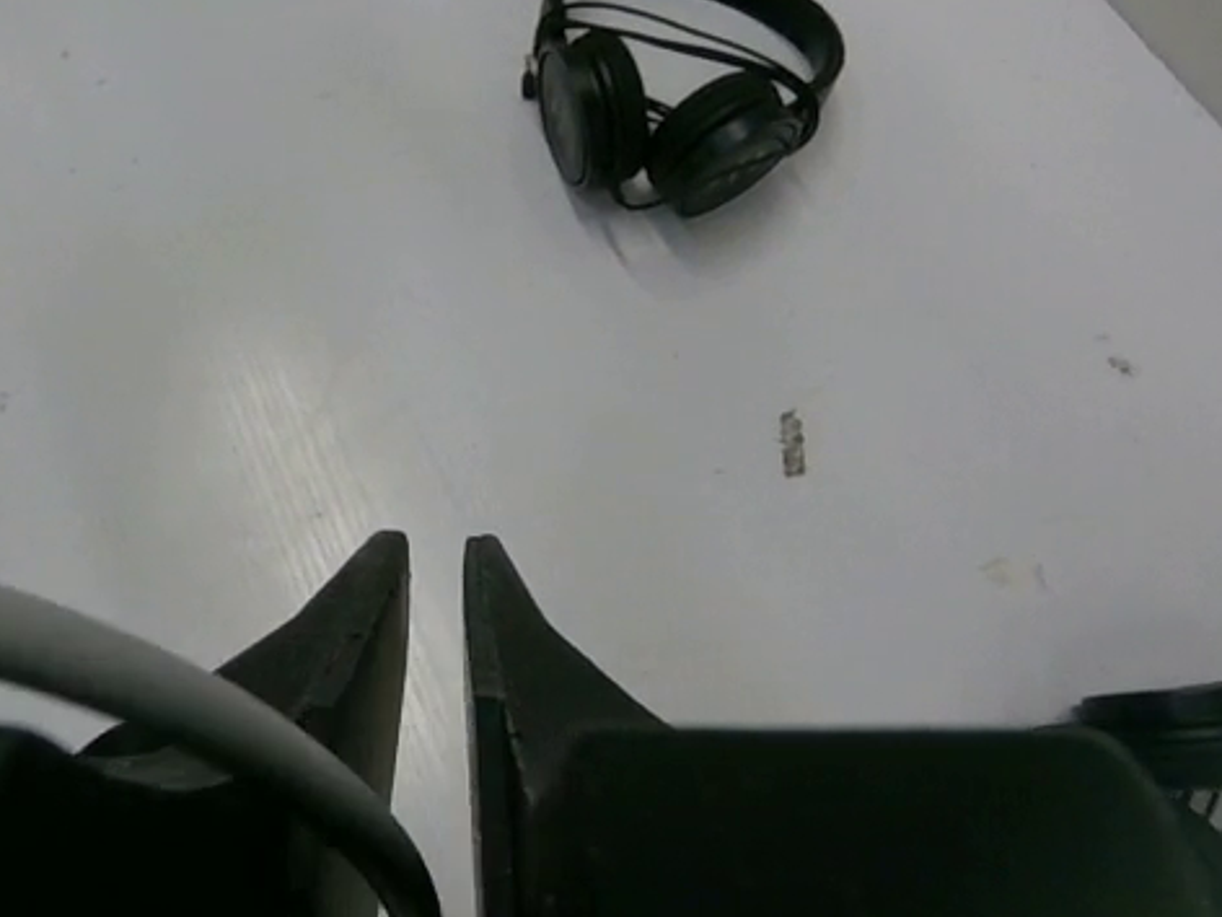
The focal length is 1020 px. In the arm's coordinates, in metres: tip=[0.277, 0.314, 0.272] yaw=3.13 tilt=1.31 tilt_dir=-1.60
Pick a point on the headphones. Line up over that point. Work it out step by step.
Headphones: at (713, 146)
Going straight down, the gripper lands at: (419, 768)
Gap right in the image ≈ 0.119 m
Gap up in the image ≈ 0.248 m
Image right, in the arm's axes = (cos(yaw), sin(yaw)) = (cos(3.13), sin(3.13)) = (-1.000, 0.012)
Image up, in the arm's axes = (-sin(yaw), cos(yaw)) = (-0.012, -1.000)
Move = gap right × image right + gap up × image up = 0.119 × (-1.000, 0.012) + 0.248 × (-0.012, -1.000) = (-0.122, -0.247) m
Target = tip + move = (0.277, 0.314) + (-0.122, -0.247) = (0.155, 0.067) m
Distance to move = √((-0.122)² + (-0.247)²) = 0.275 m
Lined up already (within 0.02 m)? 0.275 ≥ 0.02, so no
